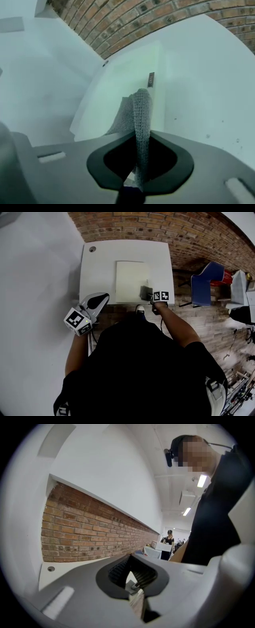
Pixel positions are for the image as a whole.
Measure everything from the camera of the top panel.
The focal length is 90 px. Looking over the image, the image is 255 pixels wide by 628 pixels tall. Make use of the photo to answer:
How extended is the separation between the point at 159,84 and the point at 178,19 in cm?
45.0

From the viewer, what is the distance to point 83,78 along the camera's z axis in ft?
2.01

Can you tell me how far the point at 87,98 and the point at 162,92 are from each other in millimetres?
472

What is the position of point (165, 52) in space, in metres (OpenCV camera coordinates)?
(0.130, -0.171, 0.243)

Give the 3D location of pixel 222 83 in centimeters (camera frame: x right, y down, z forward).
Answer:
(18.0, -3.0, 10.0)

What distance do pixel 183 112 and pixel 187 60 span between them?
146 mm

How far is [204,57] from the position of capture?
14.1 centimetres

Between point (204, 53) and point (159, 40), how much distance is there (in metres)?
0.23

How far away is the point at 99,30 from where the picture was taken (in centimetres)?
46.5

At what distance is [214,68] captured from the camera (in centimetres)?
11.8

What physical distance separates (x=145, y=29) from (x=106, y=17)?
0.842 feet

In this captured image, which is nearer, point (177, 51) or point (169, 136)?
point (169, 136)

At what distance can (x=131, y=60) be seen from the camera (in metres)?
0.24

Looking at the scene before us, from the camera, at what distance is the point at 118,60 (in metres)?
0.30

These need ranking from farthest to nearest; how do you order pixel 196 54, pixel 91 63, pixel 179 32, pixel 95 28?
pixel 91 63, pixel 95 28, pixel 179 32, pixel 196 54

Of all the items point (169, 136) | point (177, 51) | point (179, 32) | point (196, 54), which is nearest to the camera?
point (169, 136)

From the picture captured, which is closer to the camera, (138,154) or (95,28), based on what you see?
(138,154)

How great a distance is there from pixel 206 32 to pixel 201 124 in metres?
0.31

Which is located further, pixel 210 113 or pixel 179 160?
pixel 210 113

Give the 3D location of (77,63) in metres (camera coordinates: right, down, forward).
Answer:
(-0.385, -0.270, 0.567)

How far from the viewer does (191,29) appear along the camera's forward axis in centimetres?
20.2

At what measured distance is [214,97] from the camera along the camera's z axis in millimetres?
106

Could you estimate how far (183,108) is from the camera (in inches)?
5.62
